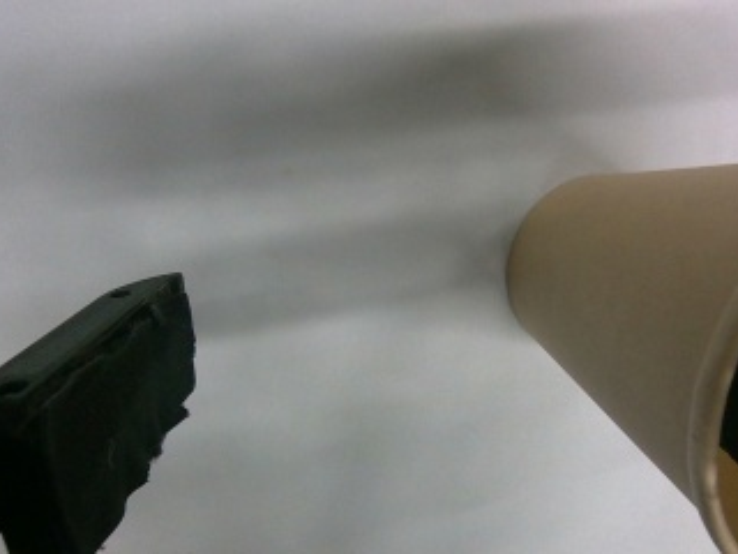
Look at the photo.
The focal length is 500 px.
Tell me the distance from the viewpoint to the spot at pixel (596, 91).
0.131 m
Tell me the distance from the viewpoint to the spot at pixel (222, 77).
0.114 m
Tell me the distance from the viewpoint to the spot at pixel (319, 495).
0.147 m
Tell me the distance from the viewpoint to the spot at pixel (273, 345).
0.133 m
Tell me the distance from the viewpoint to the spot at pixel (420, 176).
0.128 m
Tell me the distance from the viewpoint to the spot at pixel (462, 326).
0.142 m
